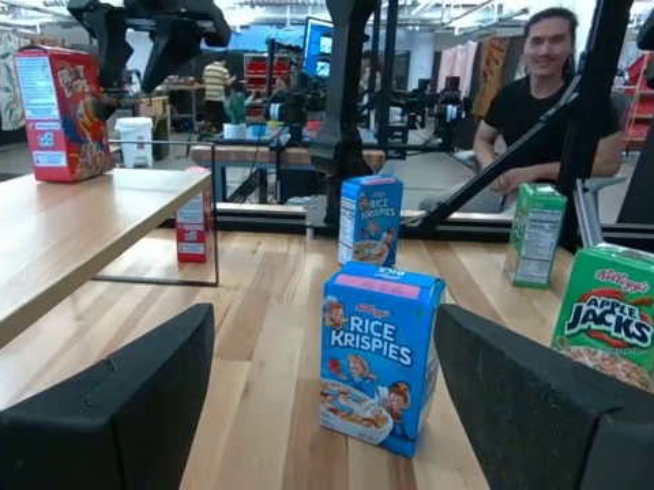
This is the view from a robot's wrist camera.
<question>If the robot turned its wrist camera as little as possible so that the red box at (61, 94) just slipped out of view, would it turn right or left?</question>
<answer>right</answer>
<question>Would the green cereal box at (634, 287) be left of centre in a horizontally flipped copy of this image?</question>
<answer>yes</answer>
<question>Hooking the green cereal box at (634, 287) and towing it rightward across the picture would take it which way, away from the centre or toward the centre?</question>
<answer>away from the centre</answer>
